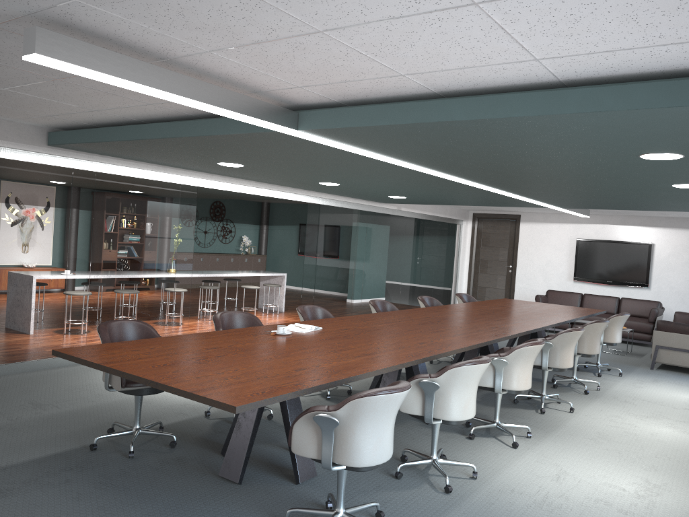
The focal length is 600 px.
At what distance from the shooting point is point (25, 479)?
10.4 feet

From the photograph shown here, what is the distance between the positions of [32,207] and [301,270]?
10310mm

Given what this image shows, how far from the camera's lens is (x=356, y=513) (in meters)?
3.06

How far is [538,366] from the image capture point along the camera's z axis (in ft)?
17.5

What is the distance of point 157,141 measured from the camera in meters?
4.53

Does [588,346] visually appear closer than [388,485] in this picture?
No

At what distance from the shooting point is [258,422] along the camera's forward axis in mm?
3399

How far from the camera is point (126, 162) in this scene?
19.6 feet

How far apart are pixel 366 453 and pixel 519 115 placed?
1.71m

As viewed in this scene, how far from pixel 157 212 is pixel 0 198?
1.61 m

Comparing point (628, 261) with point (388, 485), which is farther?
point (628, 261)

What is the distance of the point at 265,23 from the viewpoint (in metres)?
2.27

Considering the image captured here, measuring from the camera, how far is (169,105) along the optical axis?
3.92 m

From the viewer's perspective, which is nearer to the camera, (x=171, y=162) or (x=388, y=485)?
(x=388, y=485)

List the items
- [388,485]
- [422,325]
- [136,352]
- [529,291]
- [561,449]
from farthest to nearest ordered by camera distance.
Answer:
[529,291], [422,325], [561,449], [388,485], [136,352]

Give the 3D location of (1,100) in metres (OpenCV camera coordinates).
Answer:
(-2.40, -1.10, 4.18)

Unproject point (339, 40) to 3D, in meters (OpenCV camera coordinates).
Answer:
(-0.02, -0.88, 2.40)

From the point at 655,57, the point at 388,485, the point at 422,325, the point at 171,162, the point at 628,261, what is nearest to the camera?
the point at 655,57

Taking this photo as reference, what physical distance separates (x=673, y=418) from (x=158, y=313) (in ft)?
17.0

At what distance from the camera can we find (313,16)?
7.08 feet

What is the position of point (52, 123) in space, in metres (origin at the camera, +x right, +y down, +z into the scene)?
(-2.46, -1.14, 5.03)

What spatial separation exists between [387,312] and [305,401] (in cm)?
133

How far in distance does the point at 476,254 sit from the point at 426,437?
879 centimetres
